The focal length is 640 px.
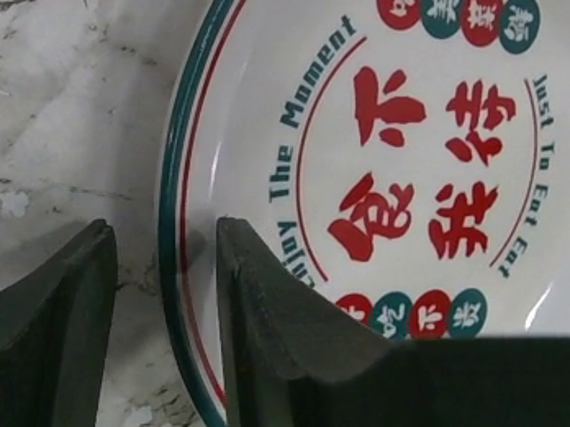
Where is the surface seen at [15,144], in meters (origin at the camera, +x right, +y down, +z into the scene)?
(-0.060, -0.015, 0.136)

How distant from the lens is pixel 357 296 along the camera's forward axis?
0.643 ft

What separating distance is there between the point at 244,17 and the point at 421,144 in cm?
7.3

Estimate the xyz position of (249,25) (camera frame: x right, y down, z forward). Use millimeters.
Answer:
(-8, -45, 151)

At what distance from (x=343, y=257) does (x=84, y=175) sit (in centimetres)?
7.9

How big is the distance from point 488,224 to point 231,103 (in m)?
0.106

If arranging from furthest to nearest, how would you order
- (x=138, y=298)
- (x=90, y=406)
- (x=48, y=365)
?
(x=138, y=298) > (x=90, y=406) > (x=48, y=365)

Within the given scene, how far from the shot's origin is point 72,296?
95 millimetres

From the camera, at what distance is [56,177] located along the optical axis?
0.469ft

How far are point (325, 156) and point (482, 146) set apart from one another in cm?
6.1

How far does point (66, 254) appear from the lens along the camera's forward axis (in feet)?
0.371

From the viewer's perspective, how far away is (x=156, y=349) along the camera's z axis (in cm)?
16.9

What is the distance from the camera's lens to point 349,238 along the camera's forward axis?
189mm

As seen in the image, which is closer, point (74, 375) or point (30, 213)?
point (74, 375)

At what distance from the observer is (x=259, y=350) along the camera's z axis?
7.8 cm

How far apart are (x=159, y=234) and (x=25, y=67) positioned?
49mm

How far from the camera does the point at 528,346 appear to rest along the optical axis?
3.7 centimetres

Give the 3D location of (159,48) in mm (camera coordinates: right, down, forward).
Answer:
(-30, -40, 149)

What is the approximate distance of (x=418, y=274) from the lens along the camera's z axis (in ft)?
0.683

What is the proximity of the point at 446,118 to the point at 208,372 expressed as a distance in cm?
10.2

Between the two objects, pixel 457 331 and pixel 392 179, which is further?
pixel 457 331

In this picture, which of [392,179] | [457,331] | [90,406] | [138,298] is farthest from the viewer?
[457,331]

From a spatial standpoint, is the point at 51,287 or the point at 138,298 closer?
the point at 51,287
